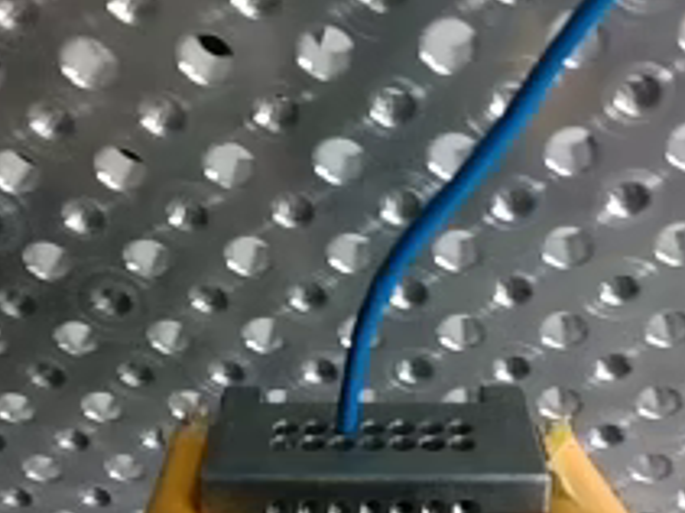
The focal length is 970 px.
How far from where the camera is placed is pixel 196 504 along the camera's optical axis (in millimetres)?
115

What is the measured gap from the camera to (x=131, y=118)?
0.566ft

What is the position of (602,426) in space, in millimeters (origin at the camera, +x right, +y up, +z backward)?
(56, -37, -208)

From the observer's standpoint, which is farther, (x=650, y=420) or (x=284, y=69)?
(x=650, y=420)

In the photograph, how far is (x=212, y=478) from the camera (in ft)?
0.364

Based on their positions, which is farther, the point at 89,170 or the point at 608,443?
the point at 608,443

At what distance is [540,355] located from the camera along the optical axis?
0.196m

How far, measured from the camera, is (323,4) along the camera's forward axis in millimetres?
157

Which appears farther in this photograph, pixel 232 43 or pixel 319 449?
pixel 232 43

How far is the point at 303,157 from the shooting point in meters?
0.174

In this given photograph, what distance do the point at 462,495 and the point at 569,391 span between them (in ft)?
0.317

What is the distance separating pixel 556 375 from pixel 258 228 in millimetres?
68

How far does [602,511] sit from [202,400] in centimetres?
11.4

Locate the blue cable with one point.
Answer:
(475, 163)

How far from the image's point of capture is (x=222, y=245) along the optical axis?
0.612ft

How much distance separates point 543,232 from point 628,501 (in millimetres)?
78

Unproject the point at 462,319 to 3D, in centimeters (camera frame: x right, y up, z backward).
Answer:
(2.4, -1.3, -19.3)

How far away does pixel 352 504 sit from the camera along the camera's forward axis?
0.363ft
